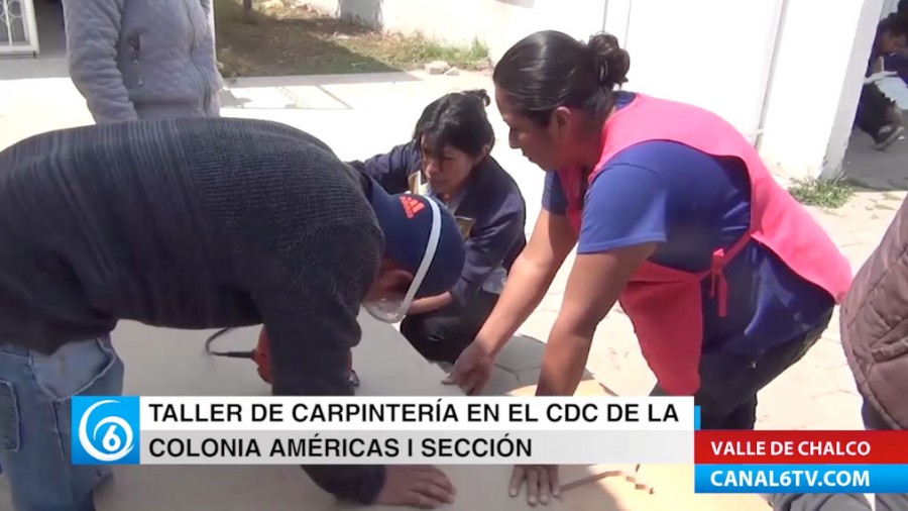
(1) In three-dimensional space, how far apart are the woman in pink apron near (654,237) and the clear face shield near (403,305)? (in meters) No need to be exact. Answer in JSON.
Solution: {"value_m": 0.5}
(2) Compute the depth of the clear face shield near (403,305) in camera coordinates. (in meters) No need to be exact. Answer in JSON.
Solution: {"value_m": 2.5}
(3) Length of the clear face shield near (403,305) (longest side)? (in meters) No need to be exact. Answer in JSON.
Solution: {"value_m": 0.2}
